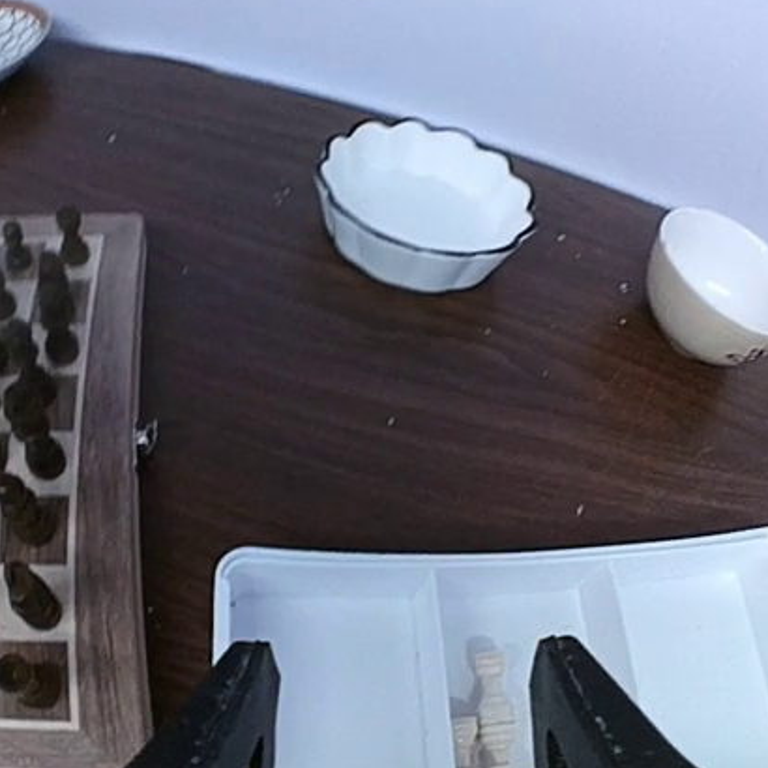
gripper approach distance the white tray at pixel column 686, row 609 - 134 mm
the white tray at pixel column 686, row 609 left/right from fingers - 144 mm right
